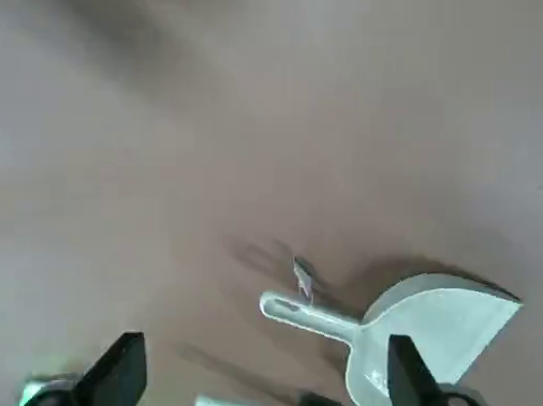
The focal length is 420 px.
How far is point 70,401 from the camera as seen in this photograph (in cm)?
10.1

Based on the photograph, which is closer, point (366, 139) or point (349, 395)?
point (366, 139)

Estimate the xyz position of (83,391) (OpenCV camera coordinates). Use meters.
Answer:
(-0.049, 0.049, 0.110)

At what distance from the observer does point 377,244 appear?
50.8 cm

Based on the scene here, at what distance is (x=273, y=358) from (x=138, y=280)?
21.7 cm

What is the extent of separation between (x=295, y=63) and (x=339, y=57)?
49mm

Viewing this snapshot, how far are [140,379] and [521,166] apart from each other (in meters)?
0.457

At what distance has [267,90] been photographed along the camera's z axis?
480mm

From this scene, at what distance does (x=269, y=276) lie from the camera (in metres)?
0.548

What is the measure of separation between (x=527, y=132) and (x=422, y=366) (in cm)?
42.2

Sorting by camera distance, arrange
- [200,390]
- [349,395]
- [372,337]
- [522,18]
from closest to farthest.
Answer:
[522,18] < [372,337] < [349,395] < [200,390]

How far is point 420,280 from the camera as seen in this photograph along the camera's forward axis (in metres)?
0.510

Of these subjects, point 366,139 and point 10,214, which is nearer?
point 366,139

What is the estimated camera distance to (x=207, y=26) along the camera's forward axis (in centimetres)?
47.3

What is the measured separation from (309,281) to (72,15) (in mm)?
432

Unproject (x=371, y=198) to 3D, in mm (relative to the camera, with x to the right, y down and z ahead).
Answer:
(120, -5, 492)

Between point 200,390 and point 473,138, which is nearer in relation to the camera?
point 473,138

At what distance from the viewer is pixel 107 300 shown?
1.997ft

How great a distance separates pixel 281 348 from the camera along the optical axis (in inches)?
22.71

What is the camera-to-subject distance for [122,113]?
0.522 metres

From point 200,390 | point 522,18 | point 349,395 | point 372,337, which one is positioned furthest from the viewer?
point 200,390

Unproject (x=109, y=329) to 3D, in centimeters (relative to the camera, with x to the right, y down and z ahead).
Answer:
(-23.8, 18.7, 62.3)

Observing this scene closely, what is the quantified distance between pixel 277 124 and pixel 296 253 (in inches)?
6.44
